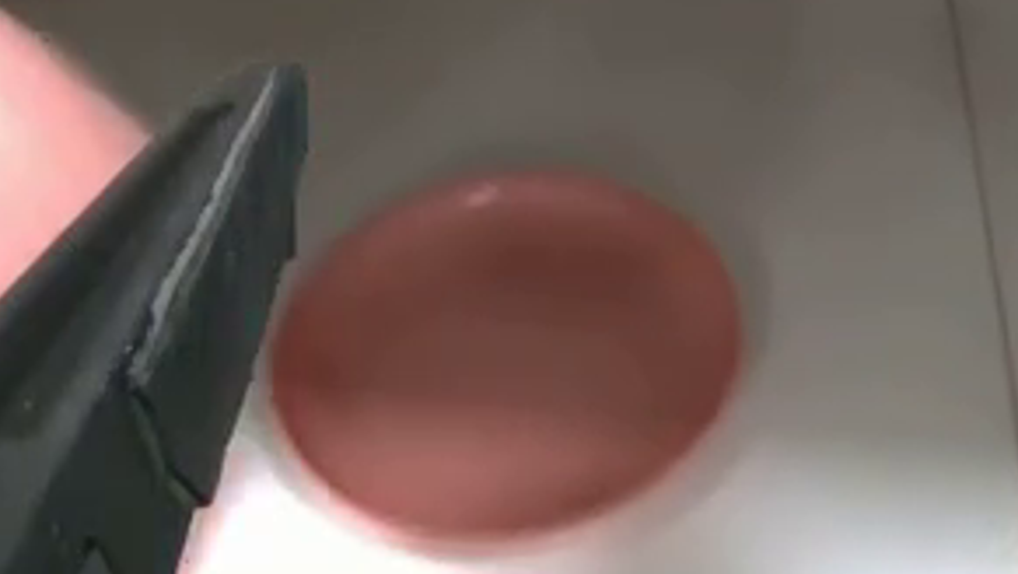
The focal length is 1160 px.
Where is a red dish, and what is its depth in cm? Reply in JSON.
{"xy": [512, 323], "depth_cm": 42.7}
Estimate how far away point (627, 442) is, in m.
0.392
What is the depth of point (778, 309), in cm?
46.3
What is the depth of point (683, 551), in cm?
37.9
